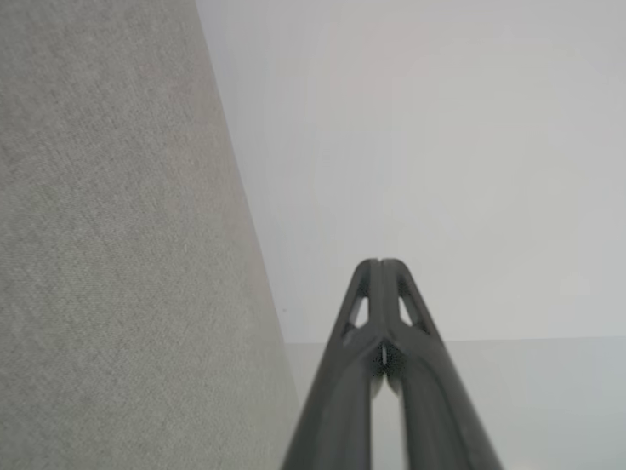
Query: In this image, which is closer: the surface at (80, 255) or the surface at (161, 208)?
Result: the surface at (80, 255)
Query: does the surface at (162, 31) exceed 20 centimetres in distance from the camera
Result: yes
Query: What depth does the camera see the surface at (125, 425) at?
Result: 22.8 centimetres
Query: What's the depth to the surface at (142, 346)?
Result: 24.1 centimetres
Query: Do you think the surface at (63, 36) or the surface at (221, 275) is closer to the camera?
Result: the surface at (63, 36)
